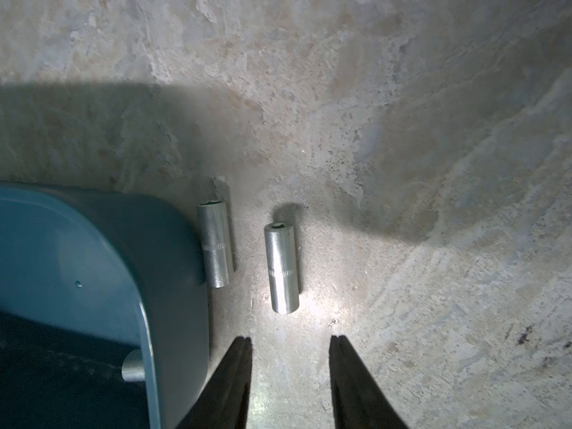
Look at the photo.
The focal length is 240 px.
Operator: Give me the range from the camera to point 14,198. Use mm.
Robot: 92 millimeters
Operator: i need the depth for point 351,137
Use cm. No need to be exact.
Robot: 12 centimeters
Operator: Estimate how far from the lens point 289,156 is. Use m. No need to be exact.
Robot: 0.13 meters
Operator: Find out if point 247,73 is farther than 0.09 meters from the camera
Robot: Yes
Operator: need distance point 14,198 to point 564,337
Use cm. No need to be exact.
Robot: 26 centimeters
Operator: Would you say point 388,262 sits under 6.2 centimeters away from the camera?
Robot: No
